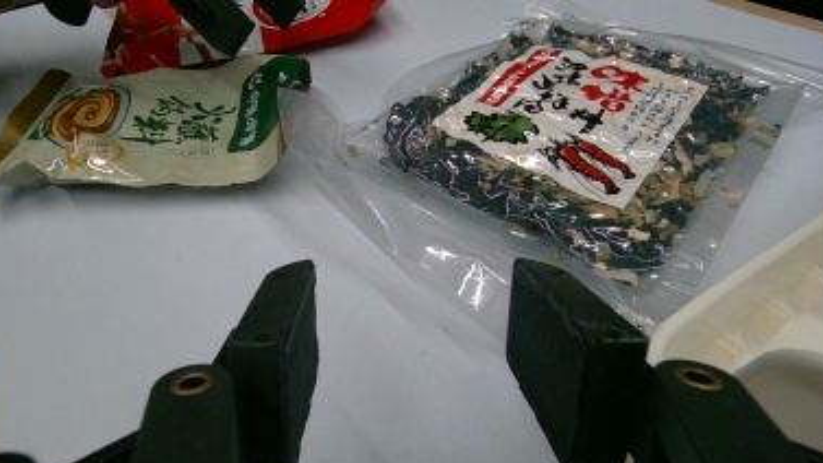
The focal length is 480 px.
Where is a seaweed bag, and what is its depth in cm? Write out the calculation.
Position in the image: (590, 132)
Edges: (349, 135), (741, 200)
Size in the image = sqrt((741 - 349)**2 + (200 - 135)**2) = 397 px
Physical size ~ 17.9 cm
Distance = focal length * physical size / size in the image = 480 * 17.9 / 397 = 21.6 cm
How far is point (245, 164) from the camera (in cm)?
24.6
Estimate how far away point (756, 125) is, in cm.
23.2
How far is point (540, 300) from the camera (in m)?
0.086
